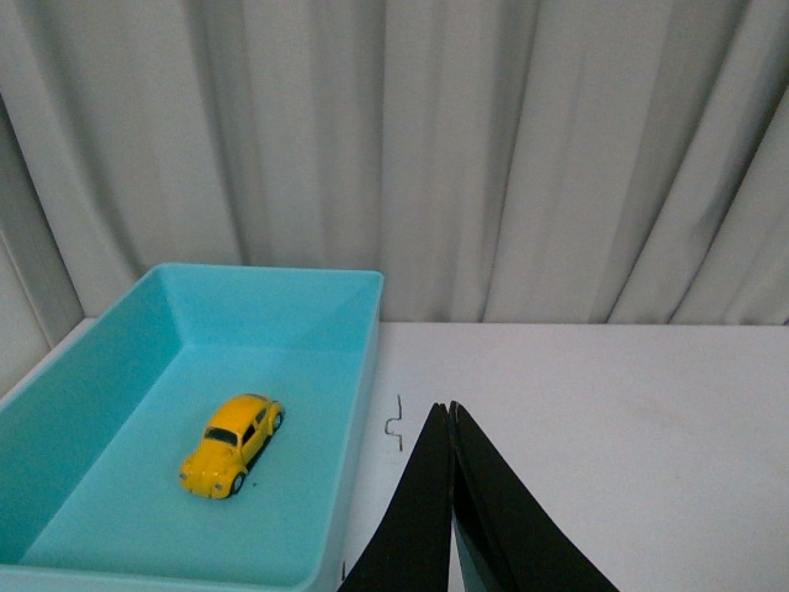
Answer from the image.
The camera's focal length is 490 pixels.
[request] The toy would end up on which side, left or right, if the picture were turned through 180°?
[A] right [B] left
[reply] A
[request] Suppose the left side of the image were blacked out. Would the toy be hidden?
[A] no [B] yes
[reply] B
